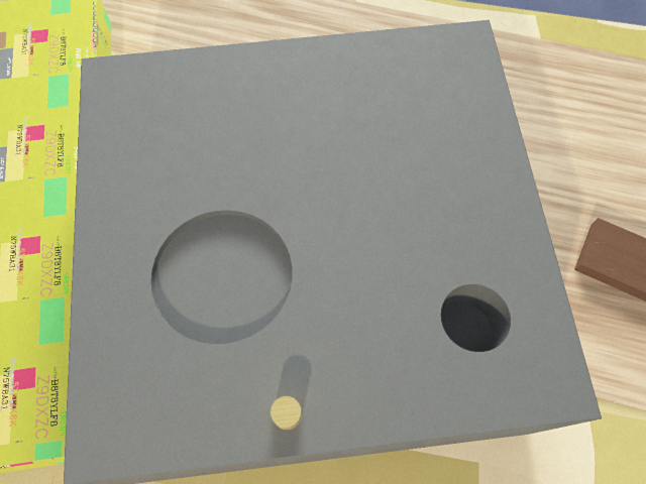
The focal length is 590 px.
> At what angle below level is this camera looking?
68 degrees
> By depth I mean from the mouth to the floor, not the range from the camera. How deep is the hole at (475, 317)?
1 inch
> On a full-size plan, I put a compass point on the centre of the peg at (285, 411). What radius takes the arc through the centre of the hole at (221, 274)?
2 inches
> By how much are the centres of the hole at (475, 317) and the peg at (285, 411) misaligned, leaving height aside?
3 inches
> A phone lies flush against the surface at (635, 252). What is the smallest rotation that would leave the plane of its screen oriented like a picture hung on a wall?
90 degrees
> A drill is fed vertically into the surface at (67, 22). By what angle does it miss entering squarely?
0 degrees
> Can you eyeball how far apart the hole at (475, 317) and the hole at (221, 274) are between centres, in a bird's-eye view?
4 inches
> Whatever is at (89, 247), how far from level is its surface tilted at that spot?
0 degrees
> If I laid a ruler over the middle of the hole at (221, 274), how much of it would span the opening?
2 inches
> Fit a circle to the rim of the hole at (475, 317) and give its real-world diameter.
1 inch
